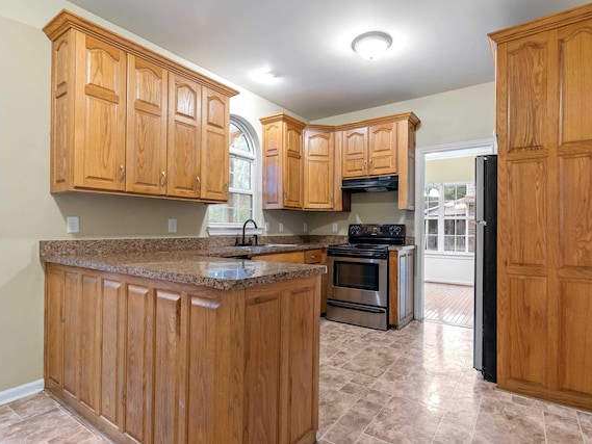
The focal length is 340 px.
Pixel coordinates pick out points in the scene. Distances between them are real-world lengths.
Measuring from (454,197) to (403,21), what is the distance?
4971mm

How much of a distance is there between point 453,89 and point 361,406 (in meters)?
3.56

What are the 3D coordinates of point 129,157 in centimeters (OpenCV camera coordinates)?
(-120, -47, 248)

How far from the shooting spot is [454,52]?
120 inches

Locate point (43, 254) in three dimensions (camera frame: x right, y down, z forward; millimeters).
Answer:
(-1732, 222, 2382)

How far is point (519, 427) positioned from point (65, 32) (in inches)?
146

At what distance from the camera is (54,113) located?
2.42 metres

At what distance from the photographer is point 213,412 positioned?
1.34m

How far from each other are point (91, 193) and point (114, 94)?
2.53 ft

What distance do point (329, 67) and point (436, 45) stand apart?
1.02 m

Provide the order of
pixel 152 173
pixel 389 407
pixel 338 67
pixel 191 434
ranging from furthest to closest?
1. pixel 338 67
2. pixel 152 173
3. pixel 389 407
4. pixel 191 434

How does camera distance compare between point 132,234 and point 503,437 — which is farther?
point 132,234

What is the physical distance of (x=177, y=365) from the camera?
58.0 inches

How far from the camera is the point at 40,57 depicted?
2389 millimetres

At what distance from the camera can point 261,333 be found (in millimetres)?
1414

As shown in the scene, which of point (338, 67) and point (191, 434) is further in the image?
point (338, 67)

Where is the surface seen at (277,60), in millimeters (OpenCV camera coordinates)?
(-179, -1586, 3310)

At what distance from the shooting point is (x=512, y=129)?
7.52 ft

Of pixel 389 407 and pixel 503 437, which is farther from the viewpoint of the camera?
pixel 389 407

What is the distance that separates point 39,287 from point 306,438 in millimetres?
2063

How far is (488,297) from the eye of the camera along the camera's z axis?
8.02 ft

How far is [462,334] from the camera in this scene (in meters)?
3.55

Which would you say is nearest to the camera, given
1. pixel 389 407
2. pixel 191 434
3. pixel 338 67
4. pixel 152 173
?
pixel 191 434
